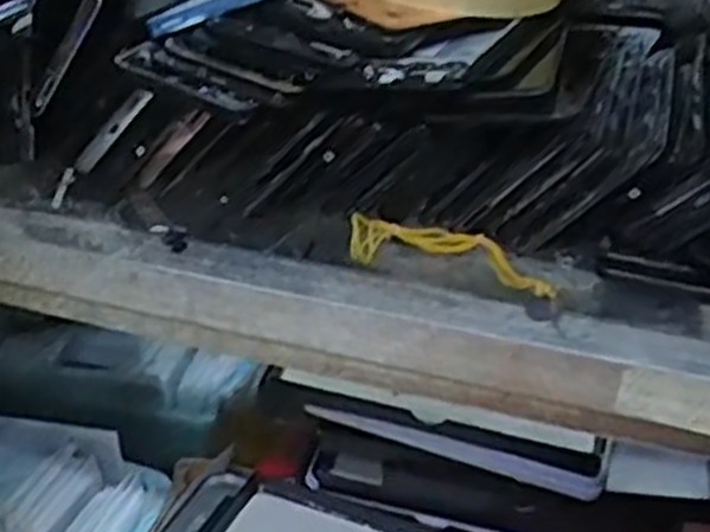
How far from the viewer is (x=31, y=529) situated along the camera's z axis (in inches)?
26.78

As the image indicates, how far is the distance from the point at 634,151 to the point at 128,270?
21.8 cm

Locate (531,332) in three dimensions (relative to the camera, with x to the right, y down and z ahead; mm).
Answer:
(68, 25, 371)

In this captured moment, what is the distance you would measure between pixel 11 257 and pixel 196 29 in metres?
0.133

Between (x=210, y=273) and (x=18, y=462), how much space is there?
399 mm

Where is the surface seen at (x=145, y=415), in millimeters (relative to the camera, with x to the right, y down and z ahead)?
(-184, 131, 821)

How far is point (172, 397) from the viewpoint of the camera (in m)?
0.810

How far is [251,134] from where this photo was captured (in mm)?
424

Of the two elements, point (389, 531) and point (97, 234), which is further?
point (389, 531)

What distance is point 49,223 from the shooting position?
420 millimetres

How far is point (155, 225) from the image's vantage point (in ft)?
1.403

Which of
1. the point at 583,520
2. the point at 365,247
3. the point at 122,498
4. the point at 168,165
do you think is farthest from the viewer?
the point at 122,498

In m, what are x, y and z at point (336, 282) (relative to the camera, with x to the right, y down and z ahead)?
(-0.008, 0.007, 0.395)

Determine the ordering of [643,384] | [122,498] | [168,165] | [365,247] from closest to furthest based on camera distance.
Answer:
[643,384] < [365,247] < [168,165] < [122,498]

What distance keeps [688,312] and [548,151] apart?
8.7 centimetres

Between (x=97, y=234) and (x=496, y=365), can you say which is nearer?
(x=496, y=365)

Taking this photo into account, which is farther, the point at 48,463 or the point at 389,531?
the point at 48,463

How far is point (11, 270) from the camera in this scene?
0.420 m

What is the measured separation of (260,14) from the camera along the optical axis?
408 mm

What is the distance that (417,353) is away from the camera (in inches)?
15.07

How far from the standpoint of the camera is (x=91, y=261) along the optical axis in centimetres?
40.4

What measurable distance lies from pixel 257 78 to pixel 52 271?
12.6 cm

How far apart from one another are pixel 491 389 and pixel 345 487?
251 mm
